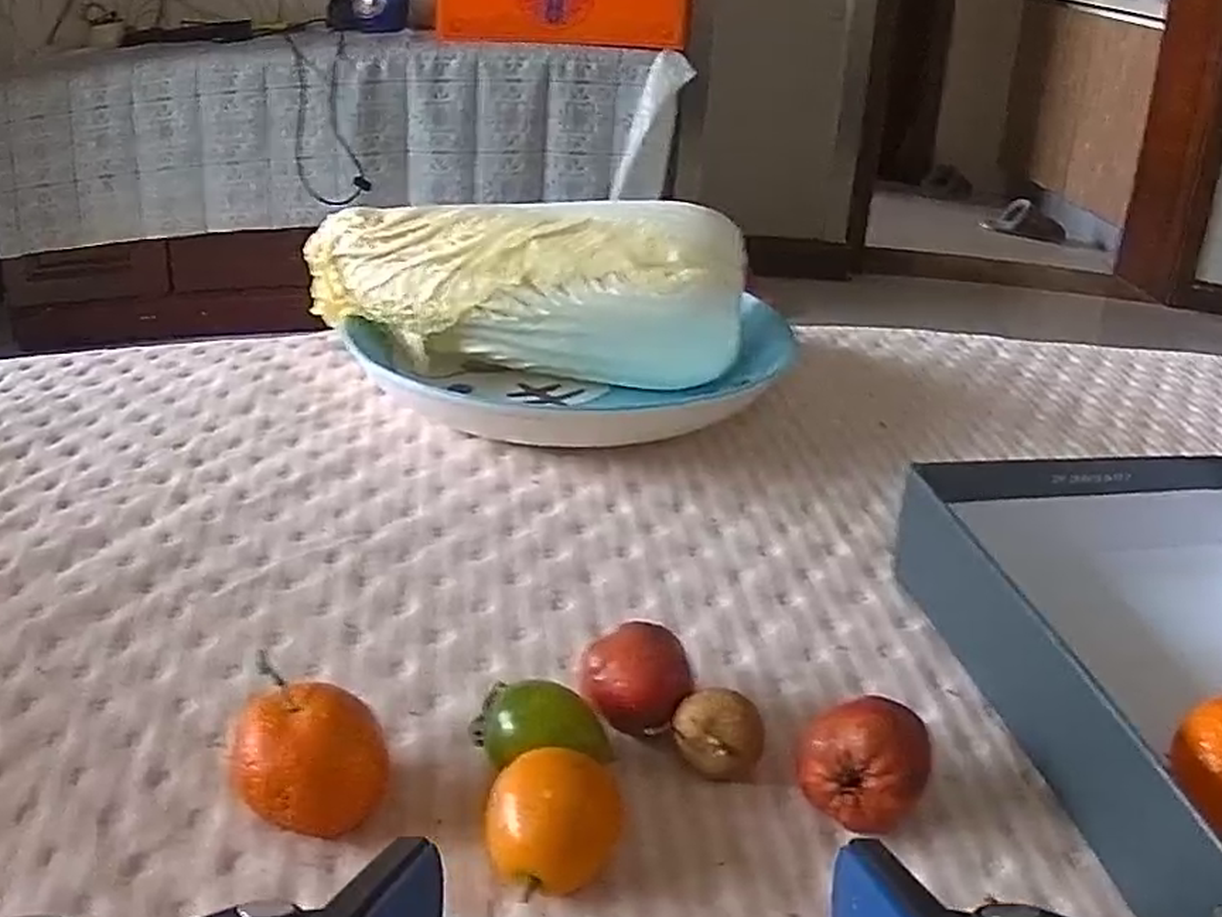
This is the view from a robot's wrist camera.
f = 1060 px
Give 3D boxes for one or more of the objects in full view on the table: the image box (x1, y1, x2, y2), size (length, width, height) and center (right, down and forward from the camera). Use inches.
- red fruit: [796, 695, 932, 835]; [1.3, 0.8, 1.2]; [2.4, 3.1, 9.8] in

